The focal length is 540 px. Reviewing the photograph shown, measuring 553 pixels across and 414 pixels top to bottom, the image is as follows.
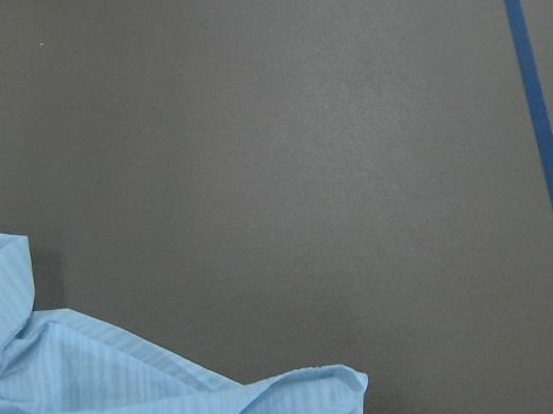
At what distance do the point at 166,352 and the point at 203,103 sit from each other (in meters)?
0.139

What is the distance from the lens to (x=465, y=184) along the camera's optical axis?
29.5cm

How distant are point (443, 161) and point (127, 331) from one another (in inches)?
7.46

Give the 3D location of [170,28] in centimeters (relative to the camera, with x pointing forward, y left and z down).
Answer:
(32.8, 6.5, -10.9)

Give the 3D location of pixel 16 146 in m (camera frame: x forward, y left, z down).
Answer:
(0.299, 0.144, -0.034)

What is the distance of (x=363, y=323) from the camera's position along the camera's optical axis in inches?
10.60

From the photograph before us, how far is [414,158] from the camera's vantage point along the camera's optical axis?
0.985ft

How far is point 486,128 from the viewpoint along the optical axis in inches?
12.10

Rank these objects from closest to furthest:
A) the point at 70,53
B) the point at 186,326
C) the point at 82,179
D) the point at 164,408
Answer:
1. the point at 164,408
2. the point at 186,326
3. the point at 82,179
4. the point at 70,53

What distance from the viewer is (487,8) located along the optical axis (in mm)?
336

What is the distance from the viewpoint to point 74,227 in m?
0.284

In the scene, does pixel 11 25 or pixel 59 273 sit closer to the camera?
pixel 59 273

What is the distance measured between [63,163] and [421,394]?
220 millimetres

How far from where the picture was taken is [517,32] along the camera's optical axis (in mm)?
330

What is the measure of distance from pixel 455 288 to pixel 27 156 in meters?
0.239

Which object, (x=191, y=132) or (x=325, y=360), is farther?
(x=191, y=132)

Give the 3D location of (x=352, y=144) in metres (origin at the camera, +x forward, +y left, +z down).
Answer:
(0.303, -0.042, -0.035)

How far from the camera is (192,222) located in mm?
286

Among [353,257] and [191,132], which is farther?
[191,132]

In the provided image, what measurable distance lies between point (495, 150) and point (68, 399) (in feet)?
0.837

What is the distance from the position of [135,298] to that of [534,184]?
22.1cm

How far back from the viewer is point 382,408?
25.6cm

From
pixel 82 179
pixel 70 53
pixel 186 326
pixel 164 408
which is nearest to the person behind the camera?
pixel 164 408
